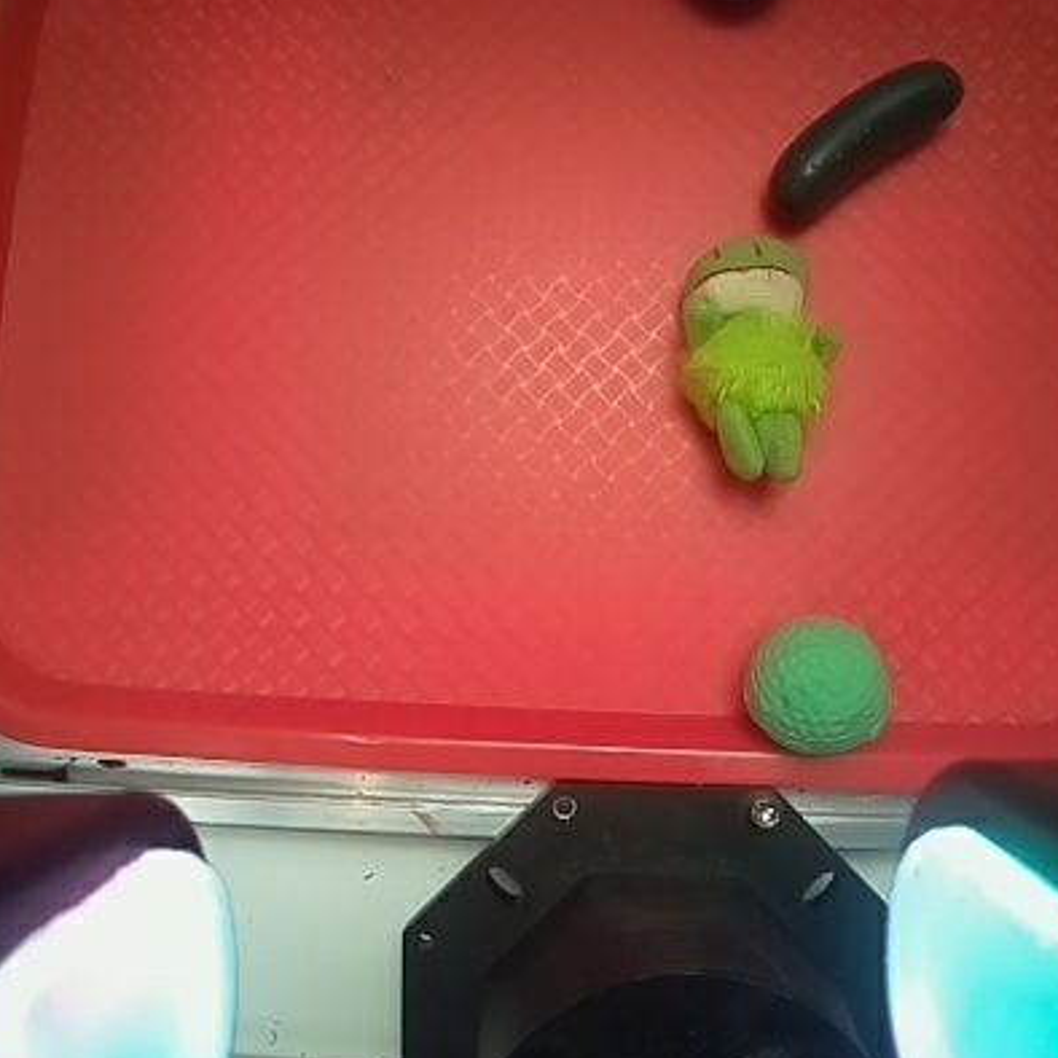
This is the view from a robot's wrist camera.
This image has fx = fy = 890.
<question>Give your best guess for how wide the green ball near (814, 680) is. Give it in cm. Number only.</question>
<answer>4.0</answer>
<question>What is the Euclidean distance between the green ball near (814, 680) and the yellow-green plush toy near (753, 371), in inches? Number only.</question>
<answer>3.5</answer>
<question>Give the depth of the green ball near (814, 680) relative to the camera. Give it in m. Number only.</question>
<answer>0.248</answer>
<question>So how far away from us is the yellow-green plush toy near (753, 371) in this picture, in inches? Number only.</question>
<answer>10.0</answer>
